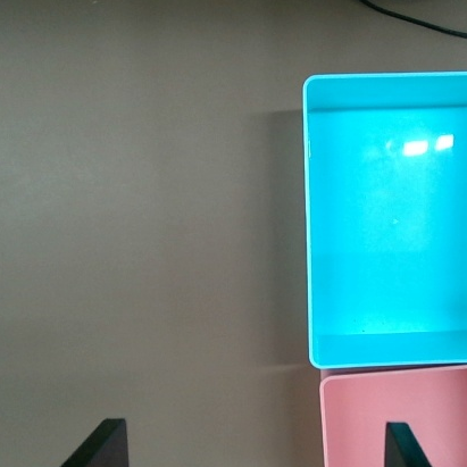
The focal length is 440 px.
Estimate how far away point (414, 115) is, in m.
0.568
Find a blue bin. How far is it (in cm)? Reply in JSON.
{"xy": [416, 156], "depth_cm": 57.4}
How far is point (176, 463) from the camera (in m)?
0.617
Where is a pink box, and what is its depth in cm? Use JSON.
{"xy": [464, 411], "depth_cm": 61.3}
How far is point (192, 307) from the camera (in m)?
0.590
